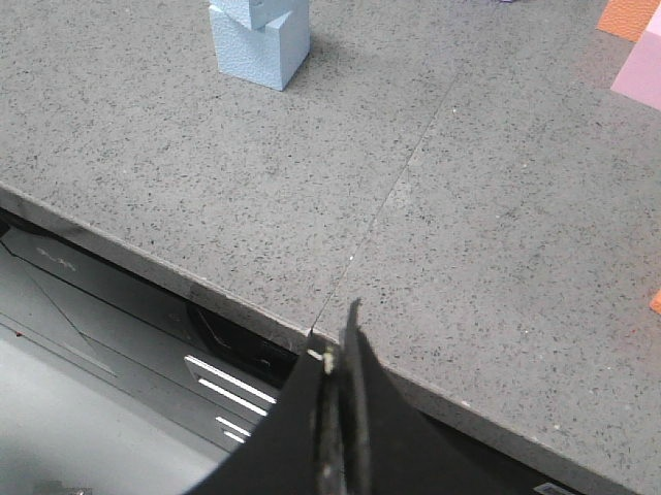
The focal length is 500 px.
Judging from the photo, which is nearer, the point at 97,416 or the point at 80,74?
the point at 80,74

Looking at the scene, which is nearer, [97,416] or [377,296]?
[377,296]

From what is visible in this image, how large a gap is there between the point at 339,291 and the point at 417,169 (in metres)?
0.118

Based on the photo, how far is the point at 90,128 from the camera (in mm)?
387

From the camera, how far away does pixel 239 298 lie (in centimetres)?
30.8

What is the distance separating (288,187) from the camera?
0.360m

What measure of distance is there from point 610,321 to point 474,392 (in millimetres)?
100

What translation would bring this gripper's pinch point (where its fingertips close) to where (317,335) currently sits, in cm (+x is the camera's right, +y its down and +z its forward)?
(-1.1, 2.6, 18.0)

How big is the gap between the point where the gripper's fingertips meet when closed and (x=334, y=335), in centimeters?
18.1

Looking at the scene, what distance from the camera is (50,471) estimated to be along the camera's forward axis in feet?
3.408

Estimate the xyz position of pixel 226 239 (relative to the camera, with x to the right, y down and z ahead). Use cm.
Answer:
(-7.1, 0.2, 33.2)

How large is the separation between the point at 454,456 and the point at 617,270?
30.6 centimetres

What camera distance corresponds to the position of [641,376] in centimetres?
28.7

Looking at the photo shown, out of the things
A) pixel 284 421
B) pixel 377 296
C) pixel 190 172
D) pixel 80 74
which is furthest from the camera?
pixel 80 74

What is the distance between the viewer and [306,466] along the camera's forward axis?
67mm

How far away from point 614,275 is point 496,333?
9.2 centimetres

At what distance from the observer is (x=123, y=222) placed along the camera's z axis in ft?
1.109

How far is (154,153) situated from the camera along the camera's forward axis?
0.375 metres

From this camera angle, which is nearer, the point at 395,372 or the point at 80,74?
the point at 395,372

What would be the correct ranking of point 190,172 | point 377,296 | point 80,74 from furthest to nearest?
point 80,74, point 190,172, point 377,296

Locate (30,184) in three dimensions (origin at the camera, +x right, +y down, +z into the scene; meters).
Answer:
(-0.211, -0.037, 0.354)

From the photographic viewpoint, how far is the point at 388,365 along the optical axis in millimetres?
287

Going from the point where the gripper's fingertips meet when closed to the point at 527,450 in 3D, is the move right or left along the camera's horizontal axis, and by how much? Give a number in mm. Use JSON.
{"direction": "right", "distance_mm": 103}

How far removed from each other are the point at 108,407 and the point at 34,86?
893 millimetres

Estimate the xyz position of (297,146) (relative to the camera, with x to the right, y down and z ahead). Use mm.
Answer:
(-28, -68, 383)

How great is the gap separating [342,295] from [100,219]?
170 mm

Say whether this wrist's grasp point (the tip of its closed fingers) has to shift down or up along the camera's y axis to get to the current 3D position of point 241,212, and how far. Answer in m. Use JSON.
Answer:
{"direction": "up", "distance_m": 0.048}
